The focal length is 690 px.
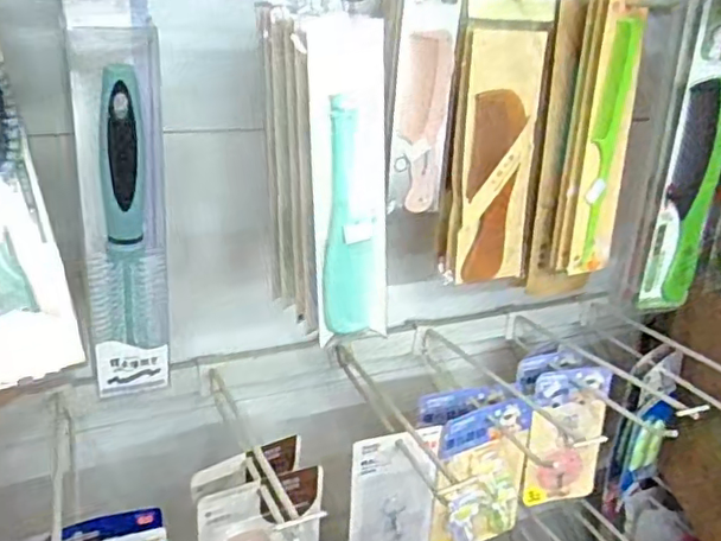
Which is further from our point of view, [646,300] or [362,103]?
[646,300]

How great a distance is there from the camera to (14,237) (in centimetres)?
47.0

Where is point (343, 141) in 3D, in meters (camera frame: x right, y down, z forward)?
(-0.011, -0.087, 0.469)

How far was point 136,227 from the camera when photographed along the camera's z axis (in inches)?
17.31

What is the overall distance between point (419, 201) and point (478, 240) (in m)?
0.10

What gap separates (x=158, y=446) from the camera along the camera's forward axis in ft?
2.45

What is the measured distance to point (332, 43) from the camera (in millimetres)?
449

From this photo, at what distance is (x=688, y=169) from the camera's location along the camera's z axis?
0.59 m

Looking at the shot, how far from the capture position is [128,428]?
0.73 metres

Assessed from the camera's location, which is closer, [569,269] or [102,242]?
[102,242]

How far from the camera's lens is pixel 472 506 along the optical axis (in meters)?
0.73

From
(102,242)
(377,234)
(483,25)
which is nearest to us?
(102,242)

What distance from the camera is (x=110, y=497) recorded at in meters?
0.72

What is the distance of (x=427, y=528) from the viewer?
2.329ft

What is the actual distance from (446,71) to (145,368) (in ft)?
1.06

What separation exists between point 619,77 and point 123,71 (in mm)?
401

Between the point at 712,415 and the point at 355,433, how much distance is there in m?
0.41

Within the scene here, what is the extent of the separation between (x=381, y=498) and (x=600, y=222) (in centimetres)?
33.7

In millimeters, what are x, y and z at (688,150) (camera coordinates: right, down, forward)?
(284, -104, 588)

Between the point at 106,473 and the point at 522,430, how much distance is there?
433mm

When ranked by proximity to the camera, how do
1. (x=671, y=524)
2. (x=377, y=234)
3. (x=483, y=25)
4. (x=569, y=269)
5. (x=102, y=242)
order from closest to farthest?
(x=102, y=242), (x=377, y=234), (x=483, y=25), (x=569, y=269), (x=671, y=524)

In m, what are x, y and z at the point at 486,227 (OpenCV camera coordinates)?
(0.117, -0.040, 0.634)

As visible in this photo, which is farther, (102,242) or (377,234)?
(377,234)
